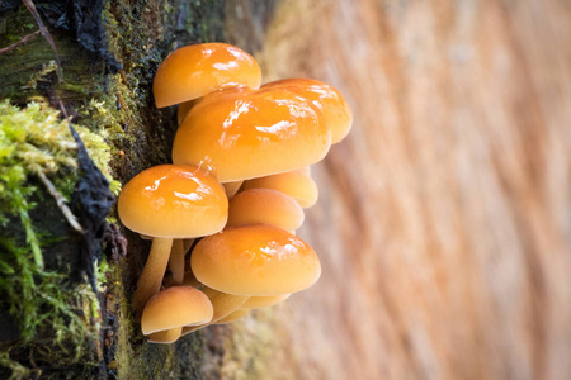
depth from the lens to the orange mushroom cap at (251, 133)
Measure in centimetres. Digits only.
21.6

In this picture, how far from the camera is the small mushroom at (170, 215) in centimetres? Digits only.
20.6

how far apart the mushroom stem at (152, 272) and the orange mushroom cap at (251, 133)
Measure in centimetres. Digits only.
5.1

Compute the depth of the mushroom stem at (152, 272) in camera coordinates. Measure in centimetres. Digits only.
23.2

